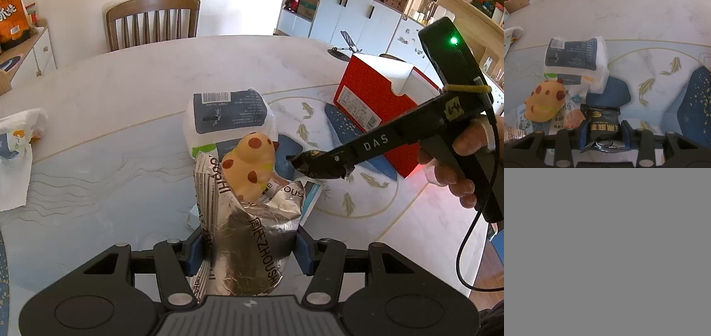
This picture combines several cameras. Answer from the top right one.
> Tell me how far into the scene the table located at <627, 10> sits, measured from the camera. [inches] Just the number.
12.9
> How far from the table located at <627, 10> is pixel <598, 75>? [inches] Just the number.
8.7
> How big is the depth gap between pixel <669, 4> and pixel <598, 75>? [inches] Just the number.
4.4
> Depth to pixel <536, 36>, please. [inches] Just the number.
13.9
> how far away is pixel <695, 0> from the camera in this shot
[inches] Just the number.
12.7
> Depth estimate for pixel <562, 16>, please. [inches] Just the number.
14.7
> Tell me the distance between pixel <669, 4> and pixel <667, 46>. [inches] Just the number.
6.9
